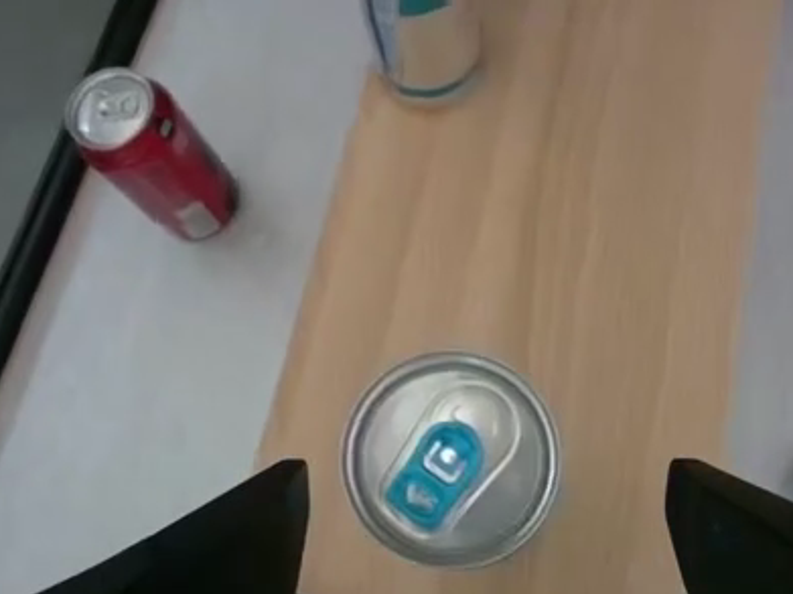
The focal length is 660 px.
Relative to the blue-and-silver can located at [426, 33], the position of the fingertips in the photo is lower.
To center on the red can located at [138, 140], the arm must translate left.
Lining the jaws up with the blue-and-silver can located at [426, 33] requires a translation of 1 cm left and 10 cm up.
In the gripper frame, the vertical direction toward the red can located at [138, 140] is up.
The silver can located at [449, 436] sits 4 cm from the gripper's fingertips.
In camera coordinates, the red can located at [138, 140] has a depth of 37 cm.
